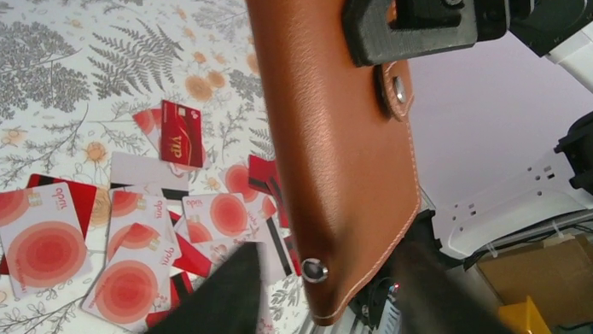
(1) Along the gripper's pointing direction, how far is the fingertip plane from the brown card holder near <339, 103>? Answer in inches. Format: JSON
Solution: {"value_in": 0.6}
